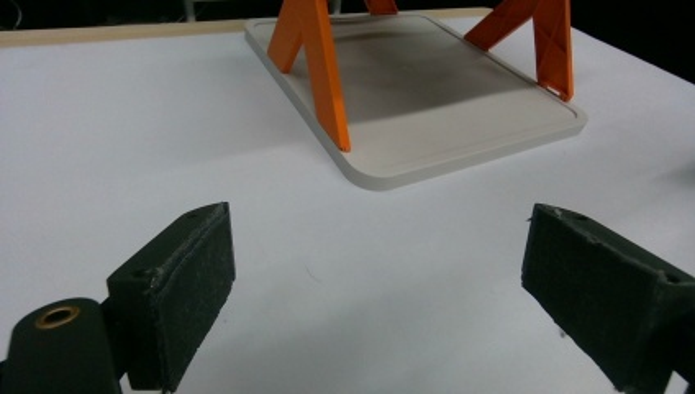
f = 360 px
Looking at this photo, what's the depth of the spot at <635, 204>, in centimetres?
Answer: 24.8
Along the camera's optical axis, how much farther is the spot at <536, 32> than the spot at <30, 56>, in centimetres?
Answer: 5.1
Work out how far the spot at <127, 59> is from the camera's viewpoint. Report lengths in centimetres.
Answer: 29.5
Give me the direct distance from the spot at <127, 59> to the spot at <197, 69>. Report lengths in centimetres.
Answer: 5.9
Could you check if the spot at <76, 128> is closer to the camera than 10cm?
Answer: no
